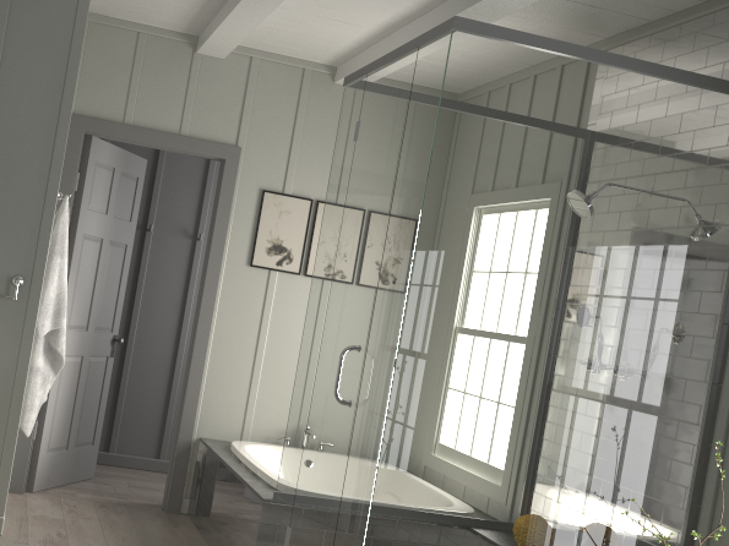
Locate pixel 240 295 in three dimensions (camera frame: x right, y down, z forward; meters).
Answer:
(-0.73, 0.13, 6.39)

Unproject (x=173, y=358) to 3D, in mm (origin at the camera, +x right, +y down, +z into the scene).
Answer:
(-1353, 603, 7571)

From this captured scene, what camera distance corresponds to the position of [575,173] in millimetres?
3833

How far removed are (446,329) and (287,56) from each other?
10.5 feet

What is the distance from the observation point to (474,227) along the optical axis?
12.2ft

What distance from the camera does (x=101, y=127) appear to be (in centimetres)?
610

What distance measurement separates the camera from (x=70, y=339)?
6240 mm

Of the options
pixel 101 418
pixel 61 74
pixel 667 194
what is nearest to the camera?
pixel 667 194

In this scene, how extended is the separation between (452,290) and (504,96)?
0.68 metres

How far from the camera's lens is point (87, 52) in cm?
610

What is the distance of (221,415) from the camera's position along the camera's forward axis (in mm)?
6365

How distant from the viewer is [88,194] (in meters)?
6.20

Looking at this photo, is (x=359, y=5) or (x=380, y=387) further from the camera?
(x=359, y=5)

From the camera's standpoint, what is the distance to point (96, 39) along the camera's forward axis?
20.1 feet

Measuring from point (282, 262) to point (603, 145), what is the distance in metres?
2.93

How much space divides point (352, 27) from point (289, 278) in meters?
1.59

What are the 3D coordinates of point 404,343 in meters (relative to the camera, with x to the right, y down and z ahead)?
(0.13, 0.24, 3.65)

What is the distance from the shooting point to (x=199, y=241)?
7.61 metres

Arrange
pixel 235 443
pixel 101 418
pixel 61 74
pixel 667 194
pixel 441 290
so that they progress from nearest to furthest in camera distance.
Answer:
pixel 441 290 < pixel 667 194 < pixel 61 74 < pixel 235 443 < pixel 101 418

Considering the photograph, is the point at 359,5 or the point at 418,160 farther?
the point at 359,5

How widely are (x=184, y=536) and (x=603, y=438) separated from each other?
269cm

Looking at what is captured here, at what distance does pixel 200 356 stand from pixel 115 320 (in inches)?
33.1

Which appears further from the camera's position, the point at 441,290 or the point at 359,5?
the point at 359,5
